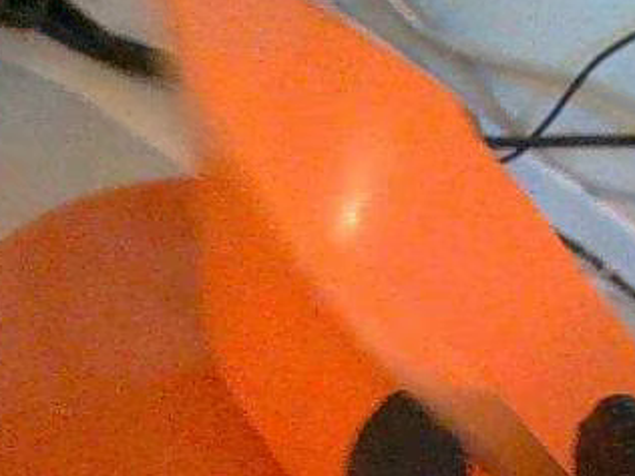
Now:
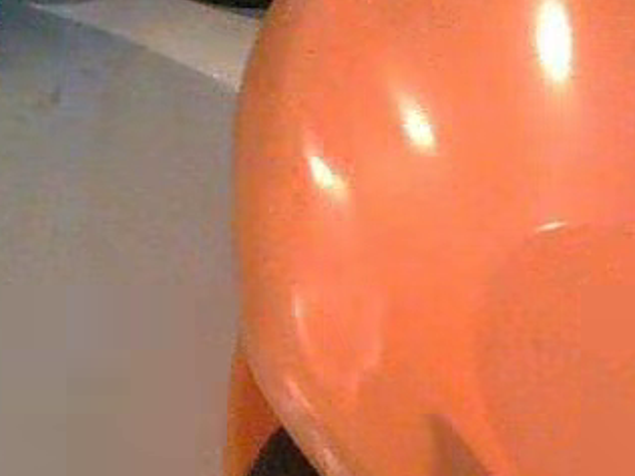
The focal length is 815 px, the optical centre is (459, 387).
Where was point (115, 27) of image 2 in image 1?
out of view
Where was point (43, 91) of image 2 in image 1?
out of view
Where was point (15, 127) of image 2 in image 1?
out of view
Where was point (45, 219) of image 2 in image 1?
out of view
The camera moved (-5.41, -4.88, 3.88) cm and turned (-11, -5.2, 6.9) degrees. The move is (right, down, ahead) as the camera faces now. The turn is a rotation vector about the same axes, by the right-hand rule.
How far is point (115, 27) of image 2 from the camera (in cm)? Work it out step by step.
In image 1: out of view, so can't triangulate
Estimated depth ≈ 22.8 cm
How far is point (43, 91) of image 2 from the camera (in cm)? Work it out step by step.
In image 1: out of view, so can't triangulate
Estimated depth ≈ 19.6 cm
